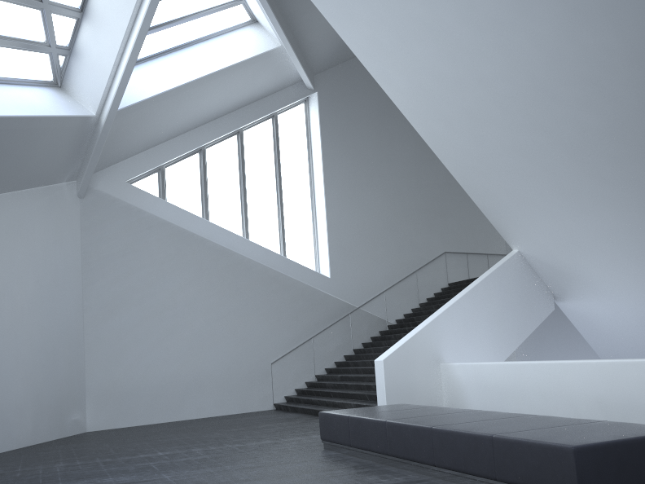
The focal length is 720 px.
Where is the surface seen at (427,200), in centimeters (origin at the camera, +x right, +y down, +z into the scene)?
(361, -141, 2505)

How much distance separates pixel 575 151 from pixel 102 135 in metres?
10.0

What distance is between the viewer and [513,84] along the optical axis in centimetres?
1202

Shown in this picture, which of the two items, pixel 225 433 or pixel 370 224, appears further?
pixel 370 224

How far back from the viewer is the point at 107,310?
17.5m

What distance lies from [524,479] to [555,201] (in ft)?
29.7

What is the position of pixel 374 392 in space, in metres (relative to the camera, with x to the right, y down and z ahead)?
(1.18, 3.43, 16.37)

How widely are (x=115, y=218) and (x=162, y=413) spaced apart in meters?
5.00

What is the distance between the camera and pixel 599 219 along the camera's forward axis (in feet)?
46.0

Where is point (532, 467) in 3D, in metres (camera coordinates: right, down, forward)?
(1.88, 2.02, 6.43)

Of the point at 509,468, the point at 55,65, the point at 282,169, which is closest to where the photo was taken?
the point at 509,468

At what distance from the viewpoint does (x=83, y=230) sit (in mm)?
17456

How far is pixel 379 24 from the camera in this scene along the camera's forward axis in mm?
13289

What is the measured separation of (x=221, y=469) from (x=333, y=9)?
8.79 meters

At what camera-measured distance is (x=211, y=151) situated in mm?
20742

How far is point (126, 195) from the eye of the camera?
18288 millimetres

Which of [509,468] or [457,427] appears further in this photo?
[457,427]

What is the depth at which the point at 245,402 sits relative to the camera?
19.4 metres

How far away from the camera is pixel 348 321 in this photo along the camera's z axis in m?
22.1

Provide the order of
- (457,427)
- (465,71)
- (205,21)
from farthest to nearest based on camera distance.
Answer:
(205,21) → (465,71) → (457,427)

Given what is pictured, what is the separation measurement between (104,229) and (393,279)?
9.69 m

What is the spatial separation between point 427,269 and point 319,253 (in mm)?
4312
